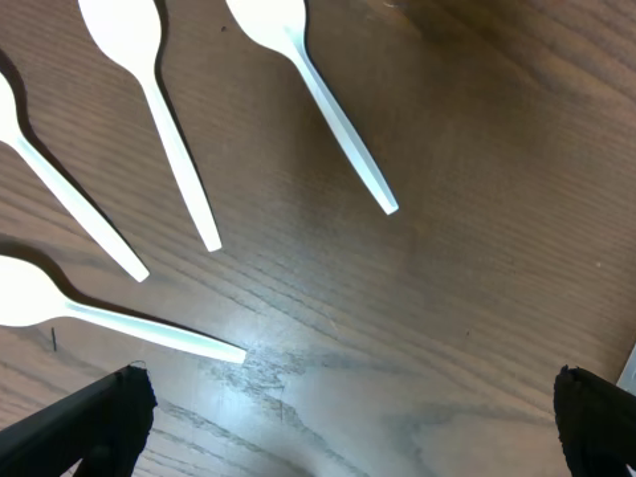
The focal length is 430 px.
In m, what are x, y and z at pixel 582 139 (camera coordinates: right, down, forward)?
(0.154, -0.057, 0.238)

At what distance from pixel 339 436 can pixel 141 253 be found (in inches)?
6.19

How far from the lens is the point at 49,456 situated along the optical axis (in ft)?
0.23

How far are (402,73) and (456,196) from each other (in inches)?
3.00

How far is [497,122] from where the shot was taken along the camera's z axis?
9.43 inches

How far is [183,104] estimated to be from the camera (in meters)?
0.24

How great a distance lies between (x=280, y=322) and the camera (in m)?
0.25

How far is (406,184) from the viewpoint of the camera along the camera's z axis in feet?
0.80

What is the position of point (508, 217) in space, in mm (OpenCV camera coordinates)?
(111, -12, 243)

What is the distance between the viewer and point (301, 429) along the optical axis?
255 millimetres

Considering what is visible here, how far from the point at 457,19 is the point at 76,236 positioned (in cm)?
24.8

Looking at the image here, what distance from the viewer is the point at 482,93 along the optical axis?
23.9 cm

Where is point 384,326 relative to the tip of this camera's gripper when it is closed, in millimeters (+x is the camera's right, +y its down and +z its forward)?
(34, 17, 154)

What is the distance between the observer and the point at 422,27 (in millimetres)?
238

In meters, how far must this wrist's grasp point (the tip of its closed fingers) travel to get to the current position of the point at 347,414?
0.17

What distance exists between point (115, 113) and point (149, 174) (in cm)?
3.8

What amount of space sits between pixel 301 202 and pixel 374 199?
0.136 feet

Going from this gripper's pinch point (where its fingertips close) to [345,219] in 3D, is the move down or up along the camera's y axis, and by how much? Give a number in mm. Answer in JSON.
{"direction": "up", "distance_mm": 45}

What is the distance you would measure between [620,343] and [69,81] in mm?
354

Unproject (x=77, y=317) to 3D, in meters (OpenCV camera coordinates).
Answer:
(-0.135, 0.045, 0.251)

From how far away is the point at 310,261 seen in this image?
0.814 feet

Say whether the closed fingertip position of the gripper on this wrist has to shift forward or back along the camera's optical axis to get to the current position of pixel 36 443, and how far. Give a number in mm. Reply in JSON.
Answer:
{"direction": "back", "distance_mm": 29}
